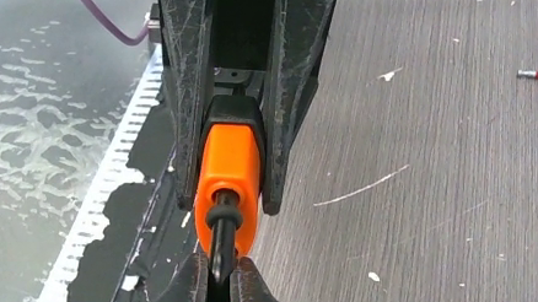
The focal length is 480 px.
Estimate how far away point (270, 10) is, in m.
0.196
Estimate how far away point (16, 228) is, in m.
0.432
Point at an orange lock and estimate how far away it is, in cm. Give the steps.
Position in the image: (231, 156)
Edges: (198, 188), (258, 191)
Span in the image = √((258 − 198)² + (191 − 188)²) = 60 px
Actual span ≈ 1.9 cm
Distance = focal length × actual span / span in the image = 480 × 1.9 / 60 = 15.2 cm
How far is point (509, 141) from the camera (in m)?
0.364
